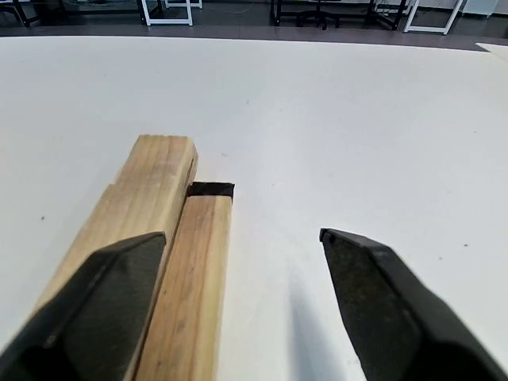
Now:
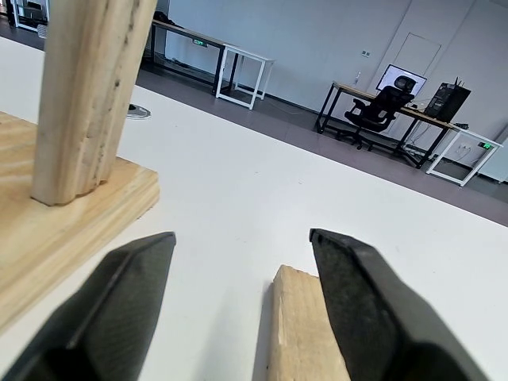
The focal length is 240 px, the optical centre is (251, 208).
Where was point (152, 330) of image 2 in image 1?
on the gripper
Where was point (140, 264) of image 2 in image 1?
on the gripper
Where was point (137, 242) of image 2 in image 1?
on the gripper
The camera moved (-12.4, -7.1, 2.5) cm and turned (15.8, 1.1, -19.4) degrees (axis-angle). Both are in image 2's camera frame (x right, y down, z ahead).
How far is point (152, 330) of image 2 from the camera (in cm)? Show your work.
In image 1: it moves with the camera, so can't triangulate
Depth ≈ 8.2 cm
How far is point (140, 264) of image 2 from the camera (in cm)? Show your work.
In image 1: it moves with the camera, so can't triangulate
Depth ≈ 7.1 cm
